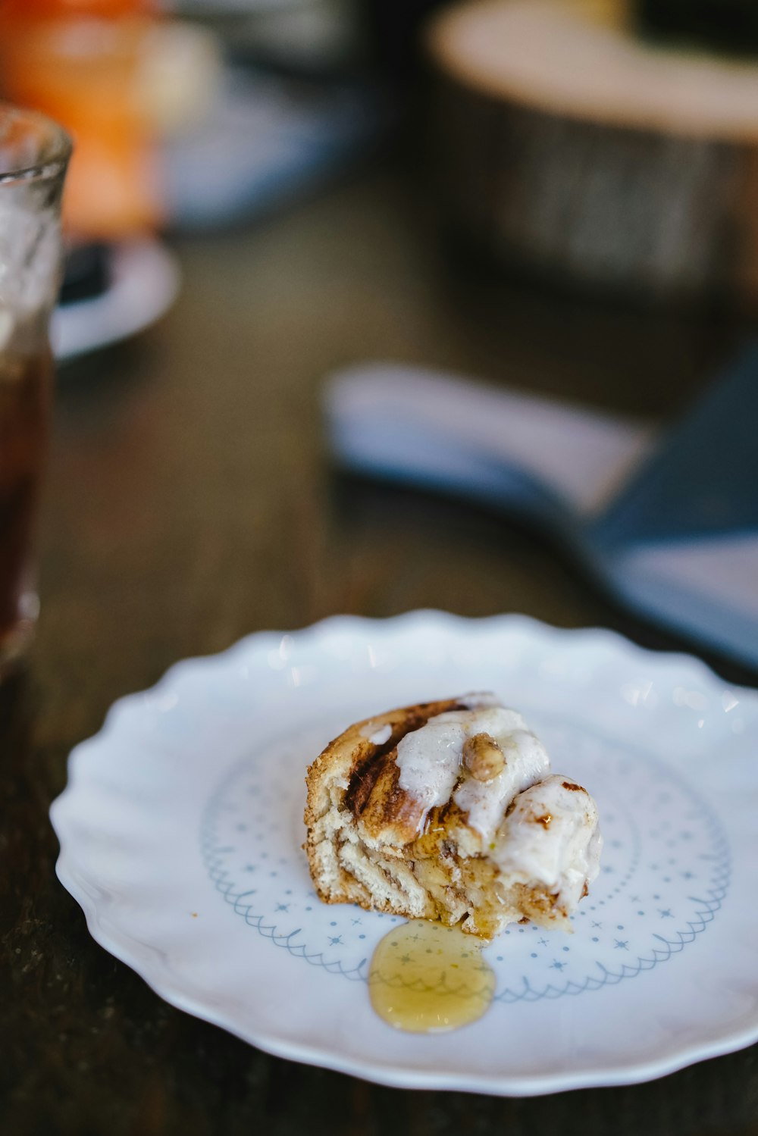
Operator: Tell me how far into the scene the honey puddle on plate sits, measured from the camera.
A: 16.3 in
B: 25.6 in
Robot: A: 16.3 in
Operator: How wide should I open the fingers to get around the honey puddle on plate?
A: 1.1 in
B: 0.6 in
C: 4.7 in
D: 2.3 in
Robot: A: 1.1 in
